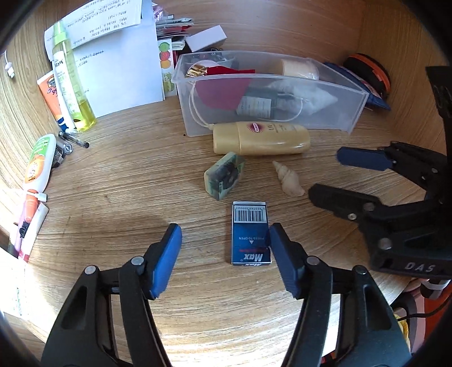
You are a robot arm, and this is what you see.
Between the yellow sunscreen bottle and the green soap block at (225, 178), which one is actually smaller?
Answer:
green soap block
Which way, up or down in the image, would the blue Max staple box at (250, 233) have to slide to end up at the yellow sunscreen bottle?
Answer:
up
